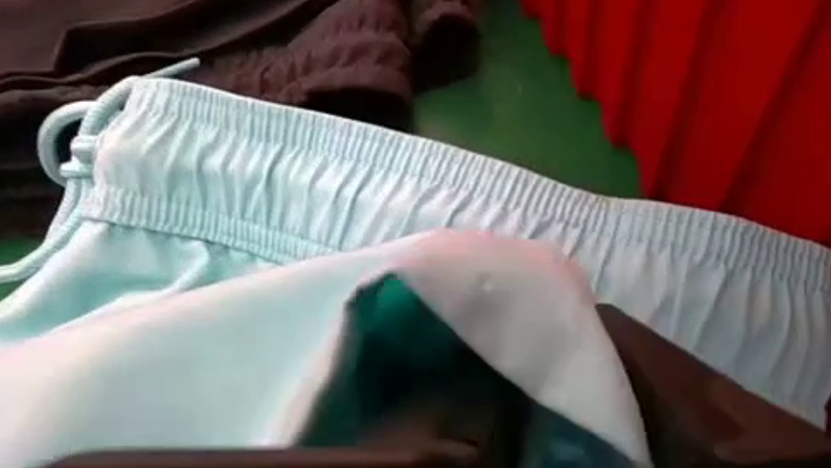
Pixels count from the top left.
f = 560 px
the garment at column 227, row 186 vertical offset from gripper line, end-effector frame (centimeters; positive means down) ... -1.6
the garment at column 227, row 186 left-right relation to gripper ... left
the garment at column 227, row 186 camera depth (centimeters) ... 15.9
